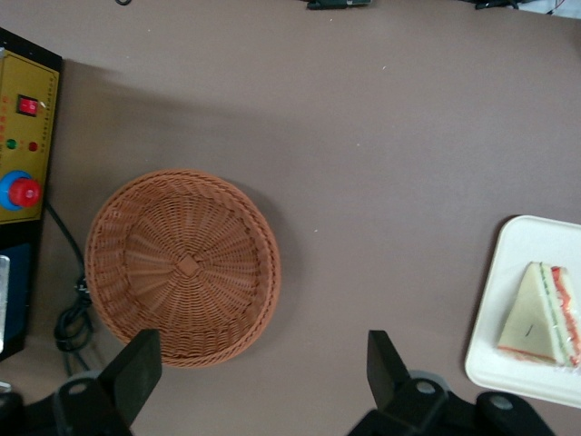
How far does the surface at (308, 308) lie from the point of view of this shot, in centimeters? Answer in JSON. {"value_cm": 55.1}
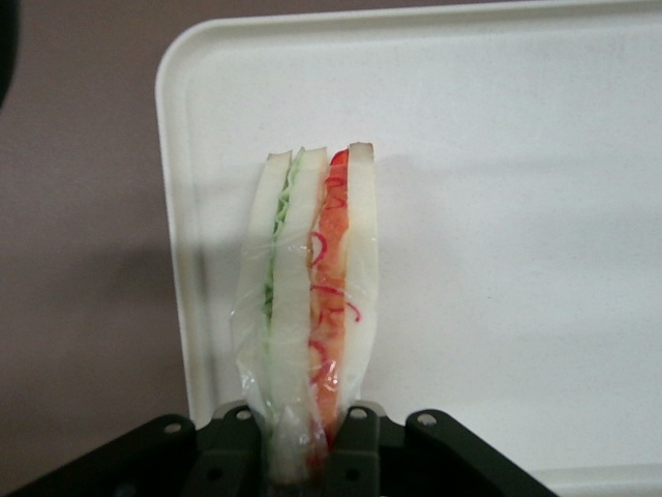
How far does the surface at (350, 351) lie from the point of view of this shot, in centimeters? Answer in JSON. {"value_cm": 12.6}
